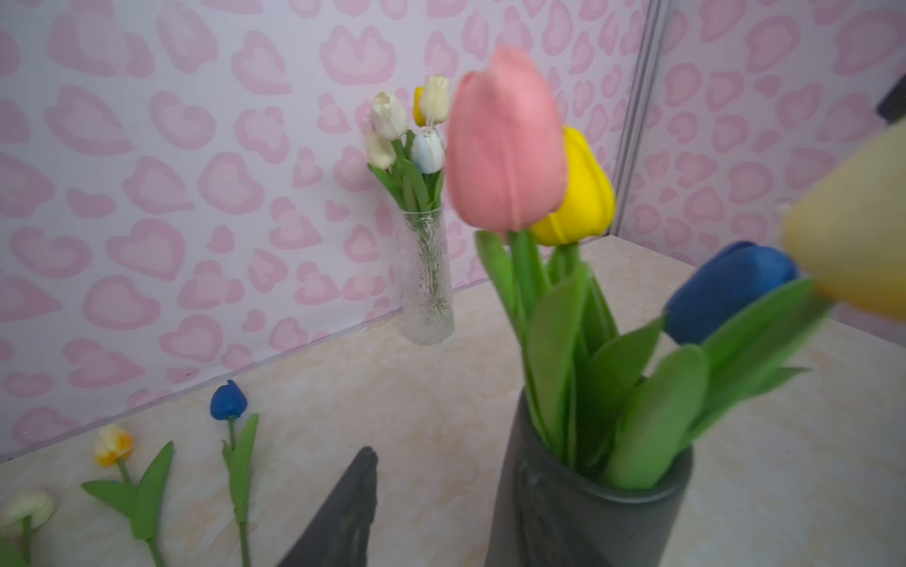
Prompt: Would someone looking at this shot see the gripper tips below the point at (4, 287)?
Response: Yes.

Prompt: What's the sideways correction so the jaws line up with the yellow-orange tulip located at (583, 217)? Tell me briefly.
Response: 55 mm right or so.

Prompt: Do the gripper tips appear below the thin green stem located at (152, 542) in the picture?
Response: No.

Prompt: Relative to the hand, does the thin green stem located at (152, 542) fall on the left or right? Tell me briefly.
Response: left

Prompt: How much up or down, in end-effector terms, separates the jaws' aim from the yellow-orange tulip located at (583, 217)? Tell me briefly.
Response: A correction of 55 mm up.

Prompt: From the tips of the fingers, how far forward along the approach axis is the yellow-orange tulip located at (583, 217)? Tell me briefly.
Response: Approximately 54 mm.

